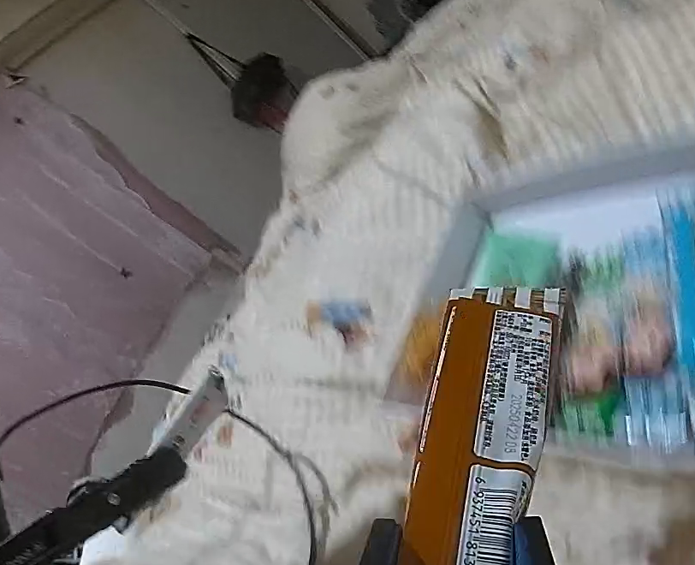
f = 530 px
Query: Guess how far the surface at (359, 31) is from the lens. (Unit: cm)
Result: 278.3 cm.
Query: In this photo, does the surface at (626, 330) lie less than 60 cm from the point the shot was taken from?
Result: Yes.
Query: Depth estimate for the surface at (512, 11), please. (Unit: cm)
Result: 69.0 cm.
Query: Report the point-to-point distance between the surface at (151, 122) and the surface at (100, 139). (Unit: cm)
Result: 24.0 cm.
